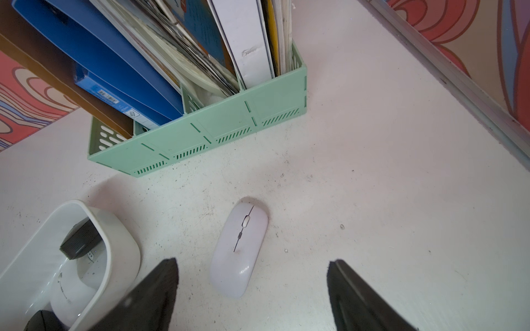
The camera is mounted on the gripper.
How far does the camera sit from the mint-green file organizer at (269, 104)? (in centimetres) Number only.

26.3

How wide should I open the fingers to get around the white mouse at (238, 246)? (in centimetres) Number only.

5.6

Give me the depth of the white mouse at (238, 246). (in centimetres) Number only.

24.1

